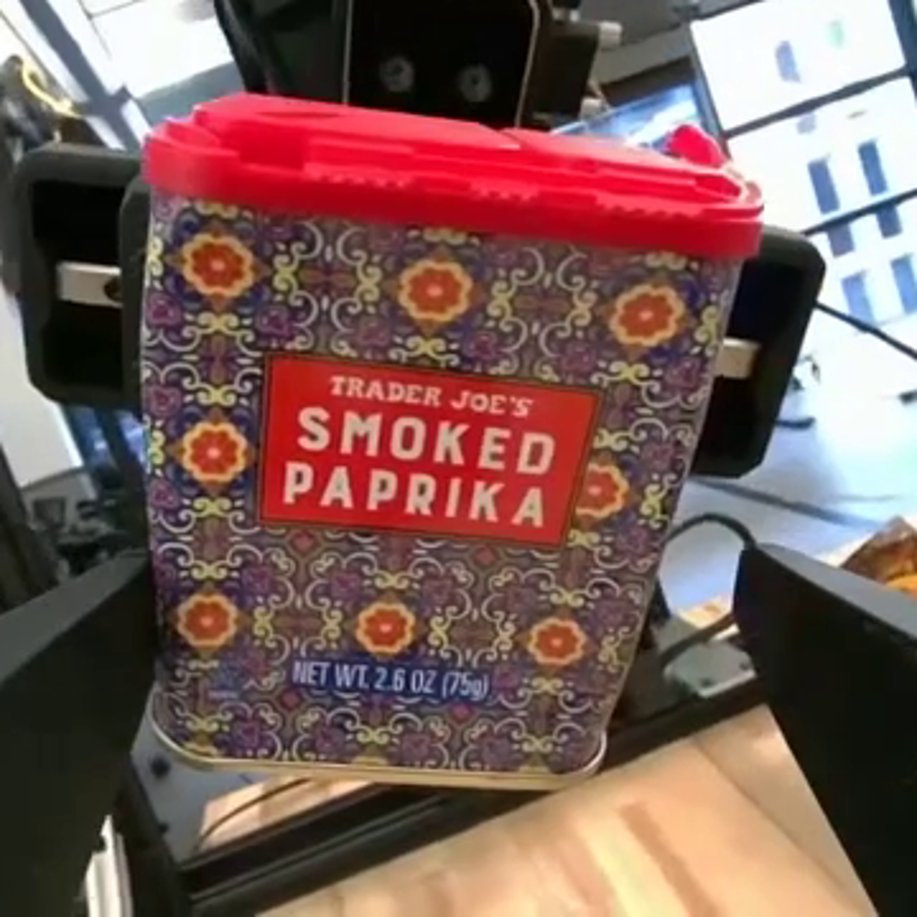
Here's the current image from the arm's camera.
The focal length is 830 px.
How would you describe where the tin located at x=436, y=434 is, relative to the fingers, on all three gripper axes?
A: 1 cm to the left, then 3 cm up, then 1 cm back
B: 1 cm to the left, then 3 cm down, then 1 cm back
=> A: 1 cm to the left, then 3 cm up, then 1 cm back
